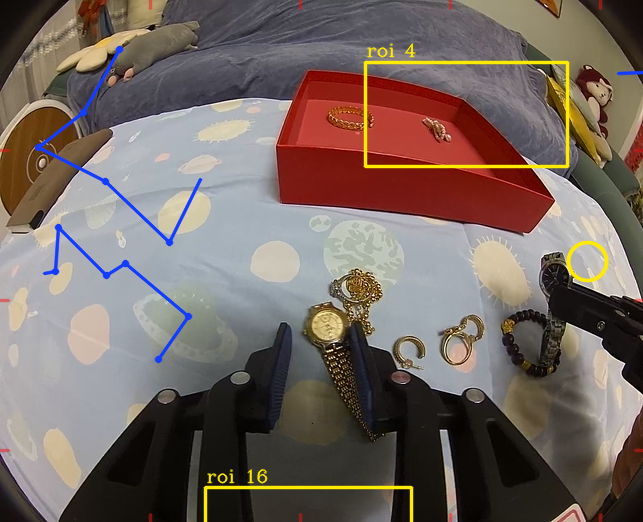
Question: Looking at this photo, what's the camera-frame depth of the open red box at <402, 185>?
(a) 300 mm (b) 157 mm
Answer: (b)

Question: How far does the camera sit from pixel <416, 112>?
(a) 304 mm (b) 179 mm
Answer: (a)

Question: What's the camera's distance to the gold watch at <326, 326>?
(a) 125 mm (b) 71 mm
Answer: (a)

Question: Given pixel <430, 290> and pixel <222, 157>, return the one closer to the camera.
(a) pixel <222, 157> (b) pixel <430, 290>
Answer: (b)

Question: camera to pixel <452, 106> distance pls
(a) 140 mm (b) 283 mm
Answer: (b)

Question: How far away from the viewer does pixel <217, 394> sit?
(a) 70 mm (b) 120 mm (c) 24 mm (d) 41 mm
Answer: (a)

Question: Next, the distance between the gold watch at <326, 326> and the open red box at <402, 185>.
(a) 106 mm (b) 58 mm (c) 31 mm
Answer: (a)

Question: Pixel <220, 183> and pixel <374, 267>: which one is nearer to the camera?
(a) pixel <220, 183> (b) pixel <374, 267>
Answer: (b)

